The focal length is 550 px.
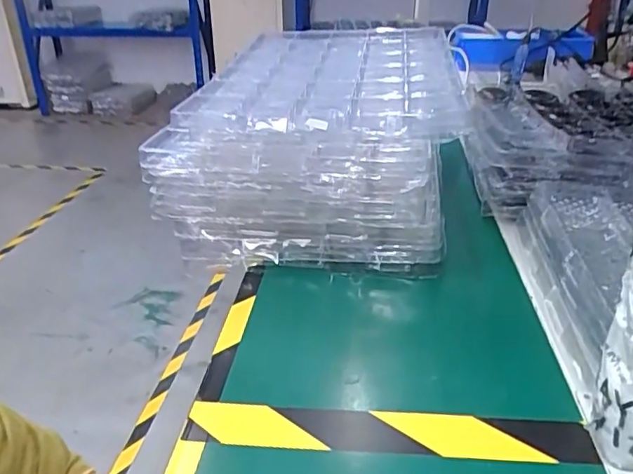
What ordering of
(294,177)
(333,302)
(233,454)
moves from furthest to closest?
(333,302), (294,177), (233,454)

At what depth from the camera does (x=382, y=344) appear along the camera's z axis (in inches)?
26.00

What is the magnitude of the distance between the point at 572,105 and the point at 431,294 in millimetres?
517

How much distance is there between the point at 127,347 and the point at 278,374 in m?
1.20

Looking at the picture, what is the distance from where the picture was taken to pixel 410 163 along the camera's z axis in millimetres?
546

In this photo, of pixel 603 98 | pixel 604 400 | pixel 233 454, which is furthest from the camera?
pixel 603 98

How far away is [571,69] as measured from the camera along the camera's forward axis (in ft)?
4.19

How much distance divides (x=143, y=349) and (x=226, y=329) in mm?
1249

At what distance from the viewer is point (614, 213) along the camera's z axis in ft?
2.10

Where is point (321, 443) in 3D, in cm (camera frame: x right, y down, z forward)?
(0.3, 14.9, 39.7)

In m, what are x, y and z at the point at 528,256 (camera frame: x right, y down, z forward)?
(0.234, 0.021, 0.607)

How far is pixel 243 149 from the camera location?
1.862ft

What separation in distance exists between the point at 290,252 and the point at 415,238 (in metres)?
0.14

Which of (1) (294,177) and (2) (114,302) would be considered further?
(2) (114,302)

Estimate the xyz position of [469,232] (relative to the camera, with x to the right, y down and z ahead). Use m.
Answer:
(0.207, -0.006, 0.746)

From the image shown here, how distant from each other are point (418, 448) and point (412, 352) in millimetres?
266

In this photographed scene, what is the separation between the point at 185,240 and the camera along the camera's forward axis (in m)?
0.63

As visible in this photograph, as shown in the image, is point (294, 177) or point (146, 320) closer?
point (294, 177)

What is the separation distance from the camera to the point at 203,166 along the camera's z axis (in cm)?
55.0

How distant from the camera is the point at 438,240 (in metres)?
0.60

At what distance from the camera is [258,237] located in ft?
2.02

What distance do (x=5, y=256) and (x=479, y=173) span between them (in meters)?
2.13

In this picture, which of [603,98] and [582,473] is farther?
[603,98]
